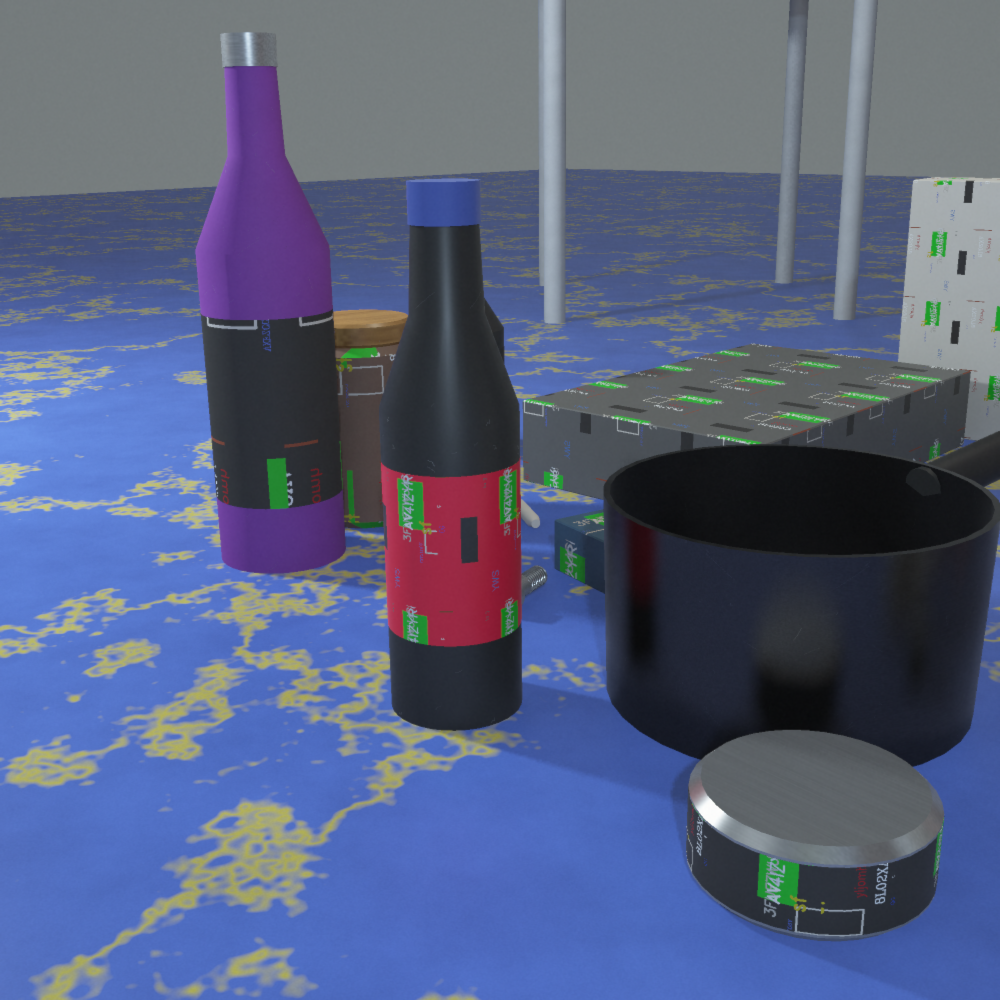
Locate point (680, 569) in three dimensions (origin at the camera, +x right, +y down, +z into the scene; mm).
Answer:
(72, 28, 488)

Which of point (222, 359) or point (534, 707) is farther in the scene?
point (222, 359)

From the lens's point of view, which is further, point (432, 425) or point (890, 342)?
point (890, 342)

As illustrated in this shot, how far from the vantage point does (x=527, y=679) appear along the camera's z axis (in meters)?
0.58

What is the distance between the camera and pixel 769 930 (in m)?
0.40

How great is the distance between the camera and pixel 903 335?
3.313 feet

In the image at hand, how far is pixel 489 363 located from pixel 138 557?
34.6cm

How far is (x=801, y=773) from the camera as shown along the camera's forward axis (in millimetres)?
426

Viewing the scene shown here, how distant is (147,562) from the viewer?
2.446 feet

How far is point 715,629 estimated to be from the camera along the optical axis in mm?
485

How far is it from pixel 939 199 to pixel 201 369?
77.2 centimetres

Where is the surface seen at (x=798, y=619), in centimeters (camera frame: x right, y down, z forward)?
(11.5, 4.6, 47.0)

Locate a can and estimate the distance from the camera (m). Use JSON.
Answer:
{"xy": [814, 834], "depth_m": 0.390}

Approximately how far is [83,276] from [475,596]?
1.87 m

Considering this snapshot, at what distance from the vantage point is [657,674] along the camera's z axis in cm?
51.2

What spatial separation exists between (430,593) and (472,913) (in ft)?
0.48

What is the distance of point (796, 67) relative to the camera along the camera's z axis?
1.86m

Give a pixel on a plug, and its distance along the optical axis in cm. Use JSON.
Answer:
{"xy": [529, 515], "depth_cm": 79.7}
